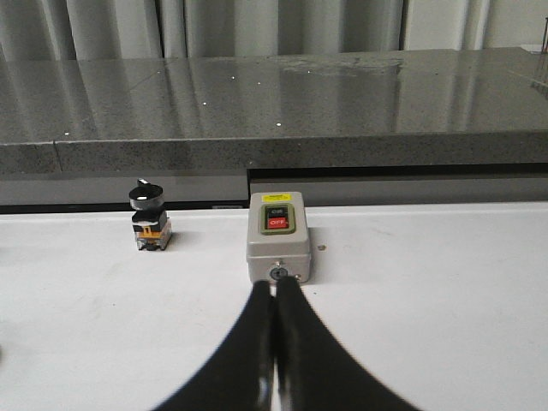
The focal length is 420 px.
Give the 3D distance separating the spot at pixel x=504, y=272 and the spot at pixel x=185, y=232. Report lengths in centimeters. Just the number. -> 33.9
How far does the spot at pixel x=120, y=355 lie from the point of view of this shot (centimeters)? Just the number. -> 33.5
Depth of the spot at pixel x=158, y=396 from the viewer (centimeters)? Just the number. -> 30.2
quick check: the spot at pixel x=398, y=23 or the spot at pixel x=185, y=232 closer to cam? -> spot at pixel x=185, y=232
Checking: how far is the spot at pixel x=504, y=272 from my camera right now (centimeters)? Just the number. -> 41.1
